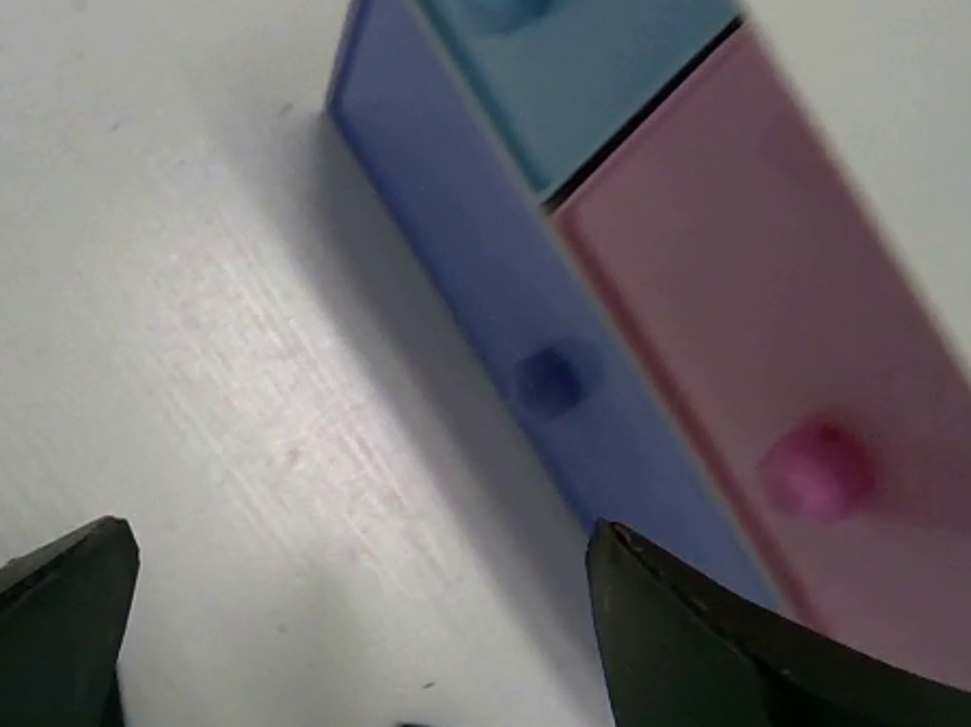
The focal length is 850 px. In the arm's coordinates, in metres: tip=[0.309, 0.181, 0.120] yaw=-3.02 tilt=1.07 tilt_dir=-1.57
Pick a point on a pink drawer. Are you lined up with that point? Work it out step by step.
Pink drawer: pixel (892, 512)
Spot straight below the gripper: (295, 563)
Error right in the picture: about 0.093 m
Error up in the picture: about 0.006 m
Picture right, in the arm's axes = (cos(yaw), sin(yaw)) = (cos(-3.02), sin(-3.02)) = (-0.993, -0.121)
Picture up, in the arm's axes = (-sin(yaw), cos(yaw)) = (0.121, -0.993)
Move = error right * picture right + error up * picture up = 0.093 * (-0.993, -0.121) + 0.006 * (0.121, -0.993) = (-0.092, -0.017) m
New position = tip + move = (0.309, 0.181) + (-0.092, -0.017) = (0.217, 0.164) m
Distance to move = sqrt((-0.092)^2 + (-0.017)^2) = 0.094 m
Lined up (within 0.02 m)? 0.094 >= 0.02, so no
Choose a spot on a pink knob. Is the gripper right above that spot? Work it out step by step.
Pink knob: pixel (818, 469)
Spot straight below the gripper: (295, 563)
Error right in the picture: about 0.086 m
Error up in the picture: about 0.015 m
Picture right, in the arm's axes = (cos(yaw), sin(yaw)) = (cos(-3.02), sin(-3.02)) = (-0.993, -0.121)
Picture up, in the arm's axes = (-sin(yaw), cos(yaw)) = (0.121, -0.993)
Move = error right * picture right + error up * picture up = 0.086 * (-0.993, -0.121) + 0.015 * (0.121, -0.993) = (-0.084, -0.025) m
New position = tip + move = (0.309, 0.181) + (-0.084, -0.025) = (0.225, 0.156) m
Distance to move = sqrt((-0.084)^2 + (-0.025)^2) = 0.088 m
Lined up (within 0.02 m)? 0.088 >= 0.02, so no
